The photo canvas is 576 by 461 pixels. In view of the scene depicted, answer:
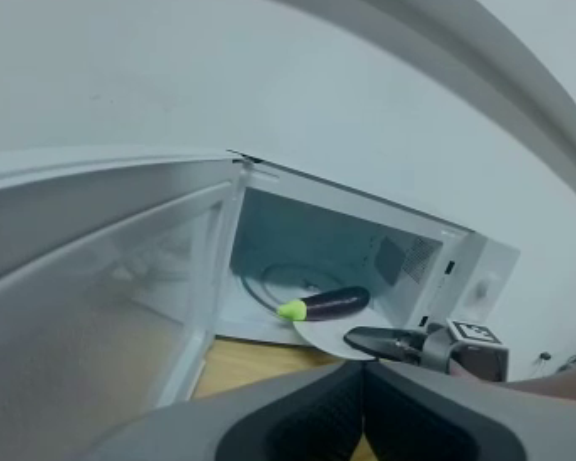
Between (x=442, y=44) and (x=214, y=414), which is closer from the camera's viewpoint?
(x=214, y=414)

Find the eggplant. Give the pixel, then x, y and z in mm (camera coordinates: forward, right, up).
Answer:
(325, 303), at (376, 55, -112)

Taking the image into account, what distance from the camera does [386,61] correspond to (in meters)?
0.518

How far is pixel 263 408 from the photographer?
7.1 cm

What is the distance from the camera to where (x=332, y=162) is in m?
0.587

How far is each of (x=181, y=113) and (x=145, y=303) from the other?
50.5 cm

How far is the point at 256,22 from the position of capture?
492 mm

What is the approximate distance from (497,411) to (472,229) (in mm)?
343

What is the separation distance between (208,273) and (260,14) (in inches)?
22.04

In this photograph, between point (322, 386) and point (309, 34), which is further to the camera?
point (309, 34)

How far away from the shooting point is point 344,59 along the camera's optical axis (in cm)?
51.8

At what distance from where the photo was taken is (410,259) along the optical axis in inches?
15.55

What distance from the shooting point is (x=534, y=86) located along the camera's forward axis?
46.1 centimetres

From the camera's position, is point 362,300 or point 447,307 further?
point 362,300

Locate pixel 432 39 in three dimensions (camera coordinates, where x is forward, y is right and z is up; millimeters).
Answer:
(496, 335, 506)

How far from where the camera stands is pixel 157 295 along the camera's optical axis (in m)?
0.180

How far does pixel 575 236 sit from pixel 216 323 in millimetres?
1449

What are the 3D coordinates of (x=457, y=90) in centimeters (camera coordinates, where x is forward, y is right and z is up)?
(53.4, 43.0, 39.5)
